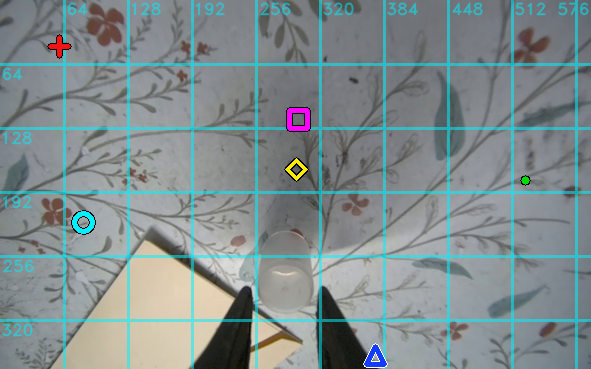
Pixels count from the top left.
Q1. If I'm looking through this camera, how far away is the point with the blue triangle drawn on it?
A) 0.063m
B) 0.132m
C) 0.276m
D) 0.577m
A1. B) 0.132m

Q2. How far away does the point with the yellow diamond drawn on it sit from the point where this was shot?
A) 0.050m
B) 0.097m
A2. B) 0.097m

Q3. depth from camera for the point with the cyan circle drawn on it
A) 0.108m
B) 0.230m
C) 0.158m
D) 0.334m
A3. A) 0.108m

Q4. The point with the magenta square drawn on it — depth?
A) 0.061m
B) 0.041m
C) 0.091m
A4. C) 0.091m

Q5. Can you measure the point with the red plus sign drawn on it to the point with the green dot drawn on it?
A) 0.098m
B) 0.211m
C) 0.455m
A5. B) 0.211m

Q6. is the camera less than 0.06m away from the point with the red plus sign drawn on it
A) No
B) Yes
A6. A) No

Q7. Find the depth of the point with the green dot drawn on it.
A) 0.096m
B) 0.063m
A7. A) 0.096m

